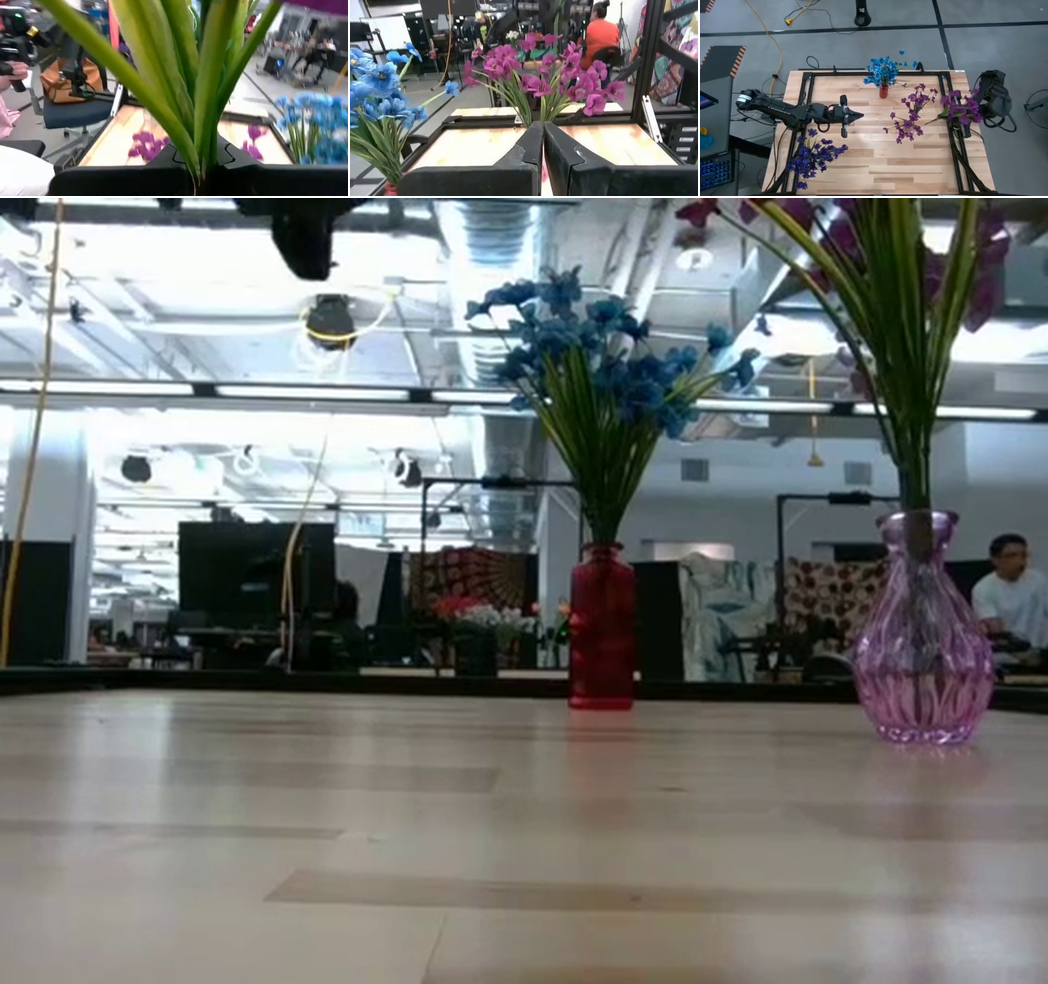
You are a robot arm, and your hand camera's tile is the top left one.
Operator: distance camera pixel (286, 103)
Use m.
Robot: 0.36m.
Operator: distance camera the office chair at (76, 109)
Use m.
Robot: 1.32m.
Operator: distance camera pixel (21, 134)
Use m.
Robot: 1.73m.
